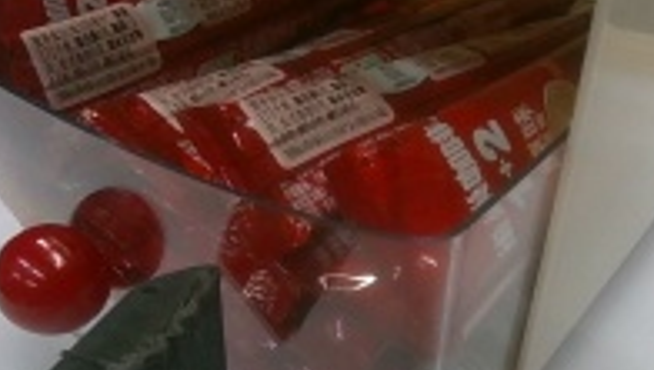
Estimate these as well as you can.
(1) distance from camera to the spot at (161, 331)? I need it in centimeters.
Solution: 7.8 cm.
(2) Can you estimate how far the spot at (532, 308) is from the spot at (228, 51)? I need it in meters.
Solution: 0.092 m.
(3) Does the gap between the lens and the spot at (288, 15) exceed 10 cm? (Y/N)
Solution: Y.
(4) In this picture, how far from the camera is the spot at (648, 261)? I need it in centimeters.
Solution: 20.1 cm.
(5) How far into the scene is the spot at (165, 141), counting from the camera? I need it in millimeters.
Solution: 121 mm.
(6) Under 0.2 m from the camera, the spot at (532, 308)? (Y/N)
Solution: Y.
